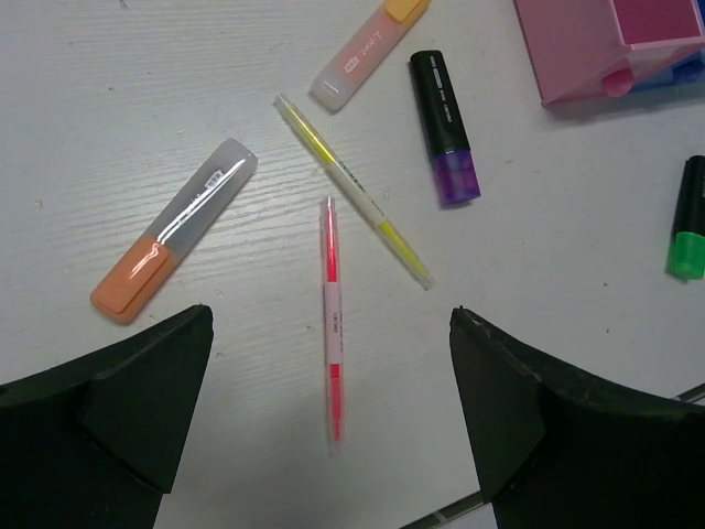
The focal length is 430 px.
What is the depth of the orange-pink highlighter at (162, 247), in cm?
23.5
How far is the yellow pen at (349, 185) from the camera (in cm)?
27.0
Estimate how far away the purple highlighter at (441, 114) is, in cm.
28.9
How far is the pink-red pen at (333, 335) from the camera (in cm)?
25.8
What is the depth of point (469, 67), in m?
0.310
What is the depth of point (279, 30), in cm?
27.1
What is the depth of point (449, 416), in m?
0.279
